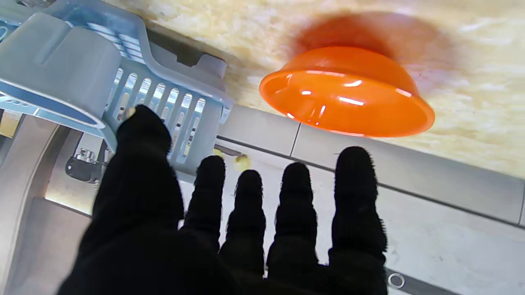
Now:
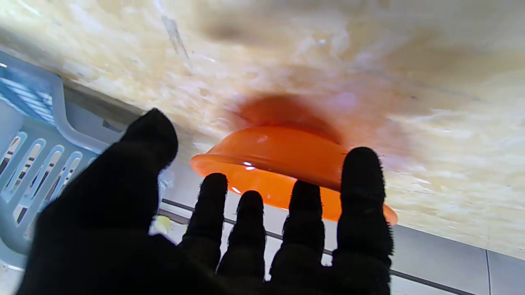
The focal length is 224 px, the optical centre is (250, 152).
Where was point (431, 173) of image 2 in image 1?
[474, 87]
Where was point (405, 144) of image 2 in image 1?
[451, 57]
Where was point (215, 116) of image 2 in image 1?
[278, 44]
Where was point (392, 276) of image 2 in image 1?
[422, 200]
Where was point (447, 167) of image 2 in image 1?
[489, 78]
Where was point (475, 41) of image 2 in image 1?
out of view
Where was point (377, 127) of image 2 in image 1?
[428, 41]
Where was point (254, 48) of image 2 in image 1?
out of view
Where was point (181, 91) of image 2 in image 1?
[252, 21]
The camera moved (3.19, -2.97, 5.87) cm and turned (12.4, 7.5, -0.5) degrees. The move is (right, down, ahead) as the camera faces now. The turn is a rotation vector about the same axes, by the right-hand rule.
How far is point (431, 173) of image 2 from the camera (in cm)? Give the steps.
Match in image 1: (474, 87)
Lens distortion: small
Without the rotation = (474, 87) rotated by (-12.4, -7.5, 0.5) degrees = (416, 143)
Parallax in y = 143 − 173 = -30 px
Pixels from centre = 143 − 152 = -9 px
Depth = (focal length × move down − pixels from centre × move ahead) / parallax = (224 × (-2.97) − (-9) × 5.87) / (-30) = (-665.28 − (-52.83)) / (-30) = -612.45 / (-30) = 20.4 cm
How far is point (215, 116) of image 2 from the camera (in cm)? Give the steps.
Match in image 1: (278, 44)
Lens distortion: small
Without the rotation = (278, 44) rotated by (-12.4, -7.5, 0.5) degrees = (248, 100)
Parallax in x = 248 − 215 = 33 px
Pixels from centre = 248 − 250 = -2 px
Depth = (focal length × move right − pixels from centre × move ahead) / parallax = (224 × 3.19 − (-2) × 5.87) / 33 = (714.56 − (-11.74)) / 33 = 726.3 / 33 = 22.0 cm
